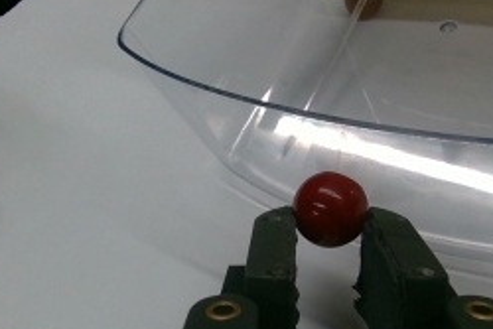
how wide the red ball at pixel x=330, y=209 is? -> Maybe 1.6 cm.
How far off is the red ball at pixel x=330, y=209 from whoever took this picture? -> It's 9.1 cm away.
